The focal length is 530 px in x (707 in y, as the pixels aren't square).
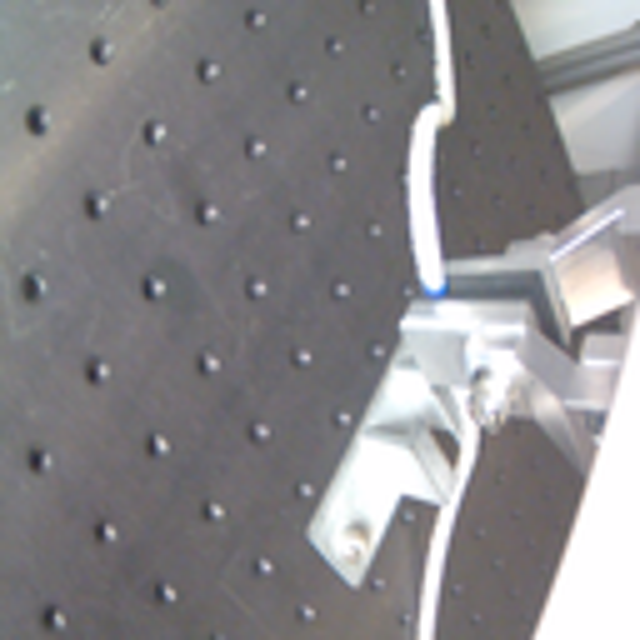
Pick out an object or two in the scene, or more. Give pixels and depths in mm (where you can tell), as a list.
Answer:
- grey bracket fixture (402, 462): 202 mm
- cable (427, 177)

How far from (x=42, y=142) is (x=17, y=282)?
31 mm

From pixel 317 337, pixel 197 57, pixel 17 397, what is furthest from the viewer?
pixel 317 337

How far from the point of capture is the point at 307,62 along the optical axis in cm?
19.6

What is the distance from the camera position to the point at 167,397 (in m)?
0.164

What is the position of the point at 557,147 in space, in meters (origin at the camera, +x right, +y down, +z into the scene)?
(0.155, -0.086, 0.314)

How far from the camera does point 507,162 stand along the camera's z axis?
277 mm

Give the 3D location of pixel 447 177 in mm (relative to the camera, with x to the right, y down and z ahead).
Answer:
(62, -53, 246)

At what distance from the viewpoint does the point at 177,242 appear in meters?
0.166

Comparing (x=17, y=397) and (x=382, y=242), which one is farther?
(x=382, y=242)

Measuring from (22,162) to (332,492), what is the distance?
0.458ft

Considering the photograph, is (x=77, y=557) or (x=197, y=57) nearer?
(x=77, y=557)

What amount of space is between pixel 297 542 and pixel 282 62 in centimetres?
13.4

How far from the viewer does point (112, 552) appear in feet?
0.497

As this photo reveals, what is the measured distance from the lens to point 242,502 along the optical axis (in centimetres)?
17.9

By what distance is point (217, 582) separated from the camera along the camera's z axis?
0.567 ft

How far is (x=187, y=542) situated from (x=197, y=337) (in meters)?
0.051

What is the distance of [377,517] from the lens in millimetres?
216
